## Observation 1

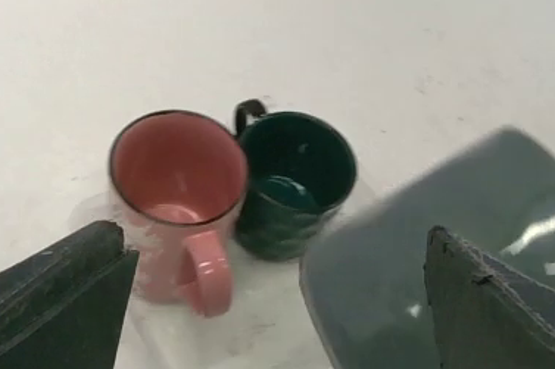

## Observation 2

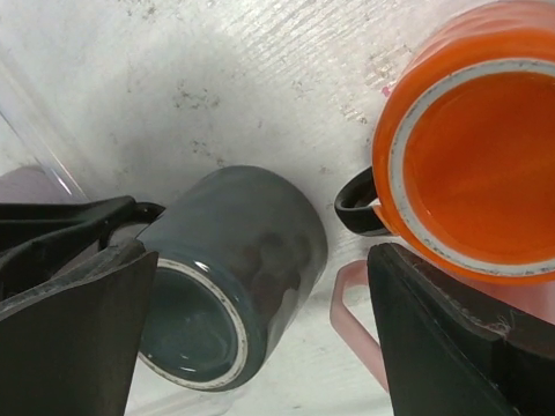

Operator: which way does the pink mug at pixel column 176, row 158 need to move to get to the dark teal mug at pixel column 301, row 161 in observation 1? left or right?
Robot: right
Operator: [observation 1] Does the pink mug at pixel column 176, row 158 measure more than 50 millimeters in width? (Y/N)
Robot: Y
